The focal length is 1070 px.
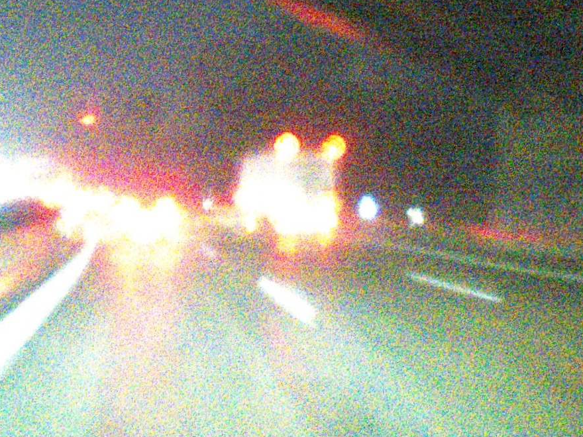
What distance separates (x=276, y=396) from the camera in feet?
28.1

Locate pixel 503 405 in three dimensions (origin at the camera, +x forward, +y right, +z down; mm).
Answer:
(8333, 1608, 1357)

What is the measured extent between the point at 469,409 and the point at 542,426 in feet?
2.20

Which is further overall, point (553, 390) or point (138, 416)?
point (553, 390)

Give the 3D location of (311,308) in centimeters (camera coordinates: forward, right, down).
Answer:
(1621, 29, 129)

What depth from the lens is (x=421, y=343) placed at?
40.3ft

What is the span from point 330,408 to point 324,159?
42.5 meters

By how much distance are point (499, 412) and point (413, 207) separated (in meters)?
43.1

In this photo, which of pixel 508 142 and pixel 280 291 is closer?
pixel 280 291

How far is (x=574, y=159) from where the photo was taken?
3581 centimetres

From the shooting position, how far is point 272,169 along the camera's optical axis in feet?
164

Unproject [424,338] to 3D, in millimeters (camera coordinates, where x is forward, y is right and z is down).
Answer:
(12502, 1525, 1312)

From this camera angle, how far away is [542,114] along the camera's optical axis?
39172 mm

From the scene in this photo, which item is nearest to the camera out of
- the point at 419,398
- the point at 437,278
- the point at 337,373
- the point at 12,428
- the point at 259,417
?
the point at 12,428

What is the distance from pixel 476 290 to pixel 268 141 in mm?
30626

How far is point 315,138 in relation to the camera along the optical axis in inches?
1982

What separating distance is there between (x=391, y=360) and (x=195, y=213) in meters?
24.1

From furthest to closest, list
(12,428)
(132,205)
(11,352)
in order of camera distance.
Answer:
(132,205)
(11,352)
(12,428)

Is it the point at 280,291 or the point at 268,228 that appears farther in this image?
the point at 268,228

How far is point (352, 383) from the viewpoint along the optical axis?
928 cm

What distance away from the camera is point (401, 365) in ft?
34.0

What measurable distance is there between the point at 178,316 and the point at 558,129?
2594 centimetres

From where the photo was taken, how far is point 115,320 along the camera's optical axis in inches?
550
